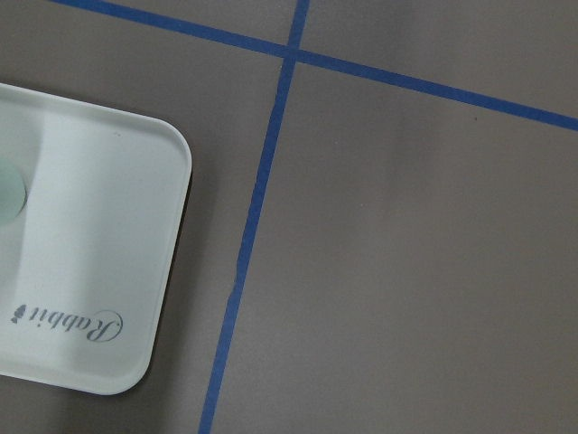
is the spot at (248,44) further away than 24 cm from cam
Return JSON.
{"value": true}
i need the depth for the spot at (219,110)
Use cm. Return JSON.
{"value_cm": 34.1}
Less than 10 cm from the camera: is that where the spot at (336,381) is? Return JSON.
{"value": false}
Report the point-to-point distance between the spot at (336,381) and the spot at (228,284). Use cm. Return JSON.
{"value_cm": 12.2}
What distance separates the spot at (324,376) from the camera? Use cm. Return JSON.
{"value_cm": 35.2}
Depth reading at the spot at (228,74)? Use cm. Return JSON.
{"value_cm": 34.1}
